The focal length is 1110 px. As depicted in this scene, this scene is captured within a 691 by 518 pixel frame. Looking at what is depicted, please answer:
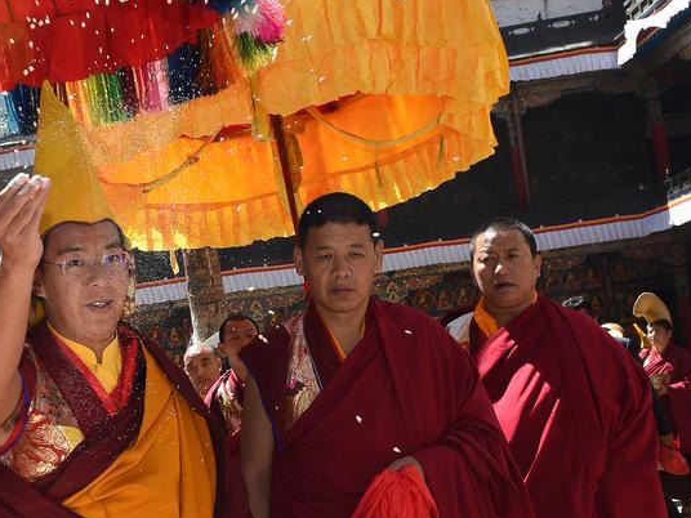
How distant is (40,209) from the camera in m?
2.06

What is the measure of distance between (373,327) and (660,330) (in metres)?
6.26

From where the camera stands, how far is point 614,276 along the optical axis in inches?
819

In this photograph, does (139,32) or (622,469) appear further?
(622,469)

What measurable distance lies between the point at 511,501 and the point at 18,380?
5.14 feet

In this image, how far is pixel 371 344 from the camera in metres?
3.26

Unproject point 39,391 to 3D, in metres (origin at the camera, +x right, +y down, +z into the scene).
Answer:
(-0.65, 0.28, 2.34)

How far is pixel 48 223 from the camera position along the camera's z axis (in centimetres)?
241

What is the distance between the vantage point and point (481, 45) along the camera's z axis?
12.3 ft

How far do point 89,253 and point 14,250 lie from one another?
0.37 m

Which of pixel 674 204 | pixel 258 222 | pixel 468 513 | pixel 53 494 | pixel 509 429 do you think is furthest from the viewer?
pixel 674 204

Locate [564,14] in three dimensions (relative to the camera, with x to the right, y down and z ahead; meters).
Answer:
(4.45, -4.98, 22.92)

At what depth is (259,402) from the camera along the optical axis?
3.20 metres

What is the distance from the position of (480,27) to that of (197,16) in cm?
100

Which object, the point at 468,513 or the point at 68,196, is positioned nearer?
the point at 68,196

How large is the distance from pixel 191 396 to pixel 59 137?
0.67 meters

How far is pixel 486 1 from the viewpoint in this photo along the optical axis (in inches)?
149

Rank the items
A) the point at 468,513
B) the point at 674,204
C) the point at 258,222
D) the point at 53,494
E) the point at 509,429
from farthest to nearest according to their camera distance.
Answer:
the point at 674,204 > the point at 258,222 > the point at 509,429 > the point at 468,513 > the point at 53,494

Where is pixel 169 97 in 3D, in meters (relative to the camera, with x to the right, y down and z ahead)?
(-0.57, -0.53, 3.60)

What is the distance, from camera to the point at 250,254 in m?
20.5

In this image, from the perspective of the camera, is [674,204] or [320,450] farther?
[674,204]

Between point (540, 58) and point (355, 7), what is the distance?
17.3m

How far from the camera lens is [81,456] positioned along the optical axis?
7.55 feet
